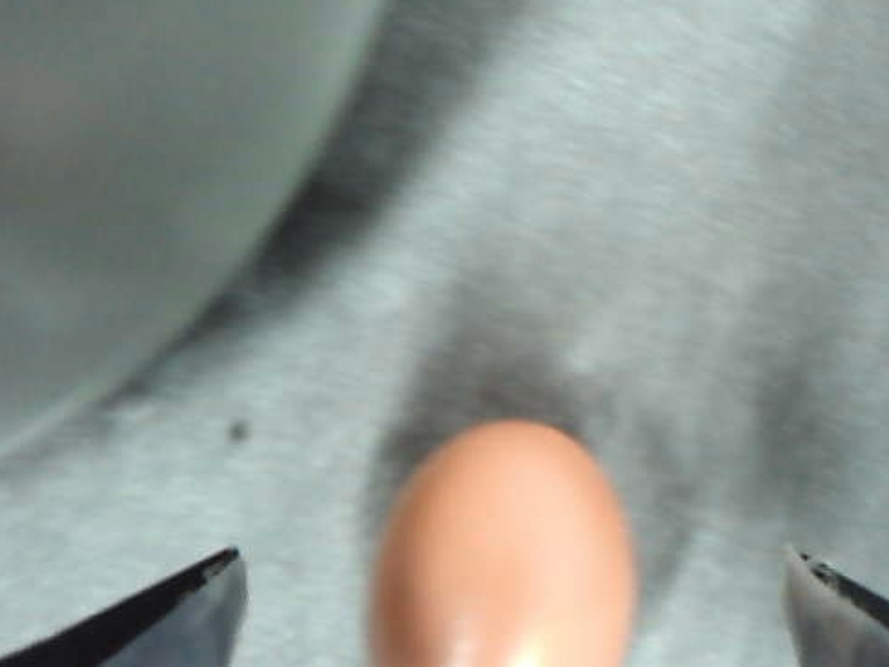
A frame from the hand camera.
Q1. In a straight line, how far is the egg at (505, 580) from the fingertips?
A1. Looks like 0.008 m.

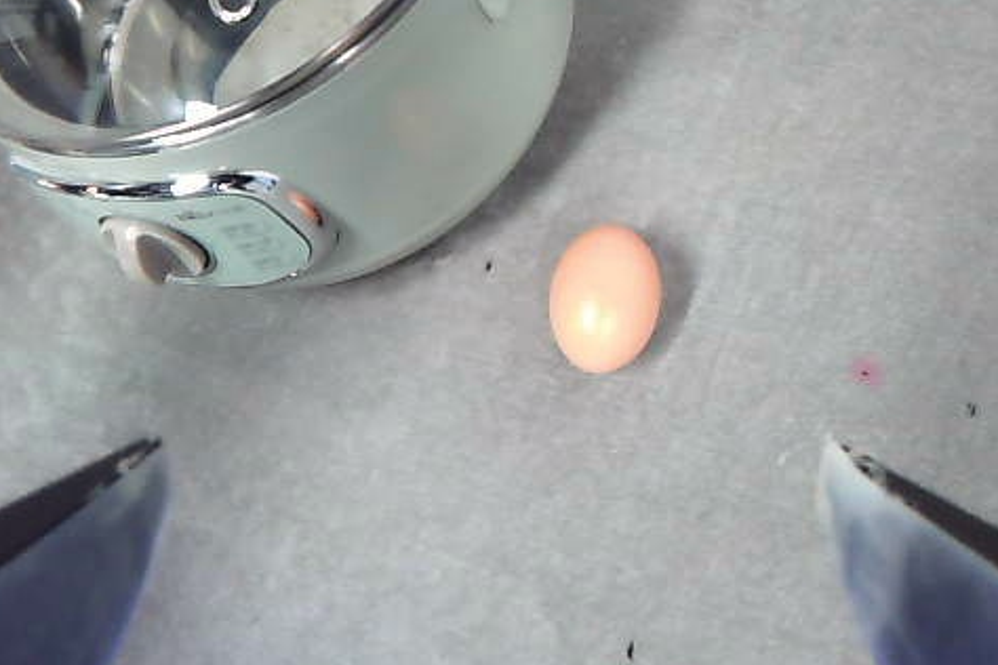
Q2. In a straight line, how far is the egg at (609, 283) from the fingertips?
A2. Looks like 0.234 m.

